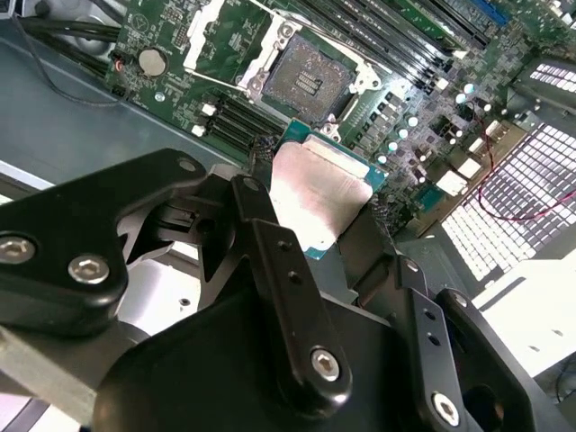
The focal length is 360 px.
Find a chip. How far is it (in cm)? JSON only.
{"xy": [307, 81], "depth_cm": 28.9}
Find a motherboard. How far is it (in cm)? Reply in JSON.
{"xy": [399, 81], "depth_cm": 29.0}
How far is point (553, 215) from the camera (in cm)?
22.8
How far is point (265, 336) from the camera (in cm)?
7.0
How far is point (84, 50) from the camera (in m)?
0.292
